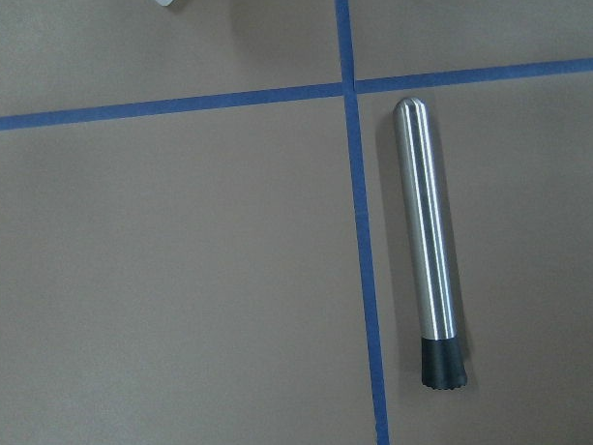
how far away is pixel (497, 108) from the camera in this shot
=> approximately 33.6 cm
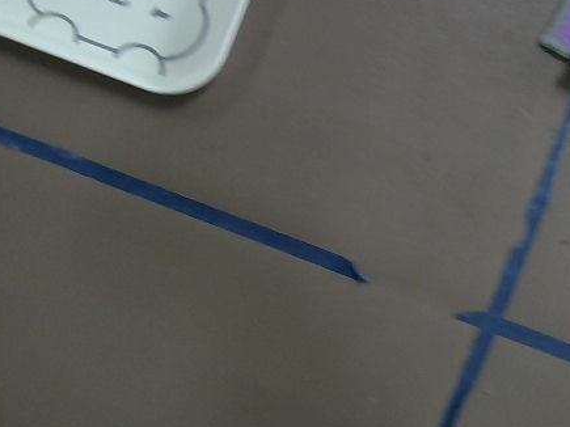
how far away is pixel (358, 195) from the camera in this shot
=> approximately 34.4 cm
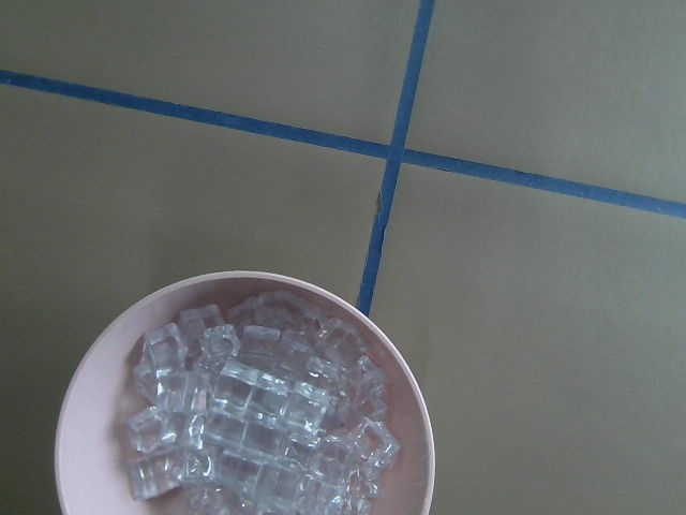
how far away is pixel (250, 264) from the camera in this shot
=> approximately 35.9 cm
